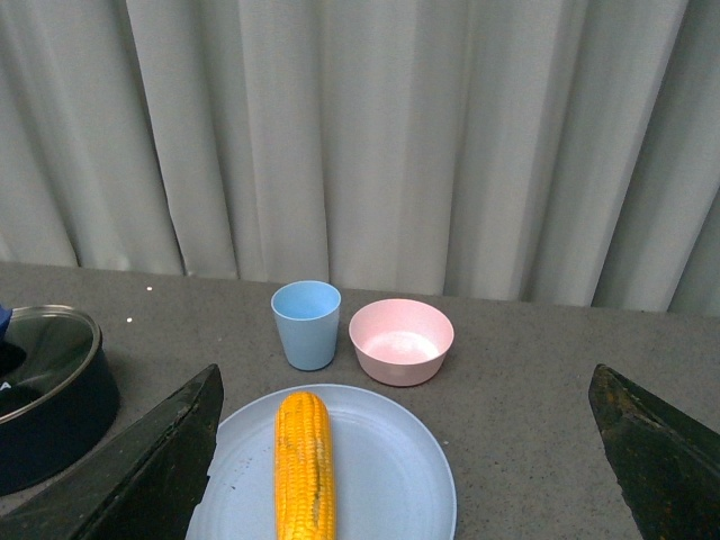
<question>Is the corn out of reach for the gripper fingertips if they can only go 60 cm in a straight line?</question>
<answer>No.</answer>
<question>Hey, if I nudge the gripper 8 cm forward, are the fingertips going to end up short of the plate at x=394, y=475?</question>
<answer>Yes.</answer>
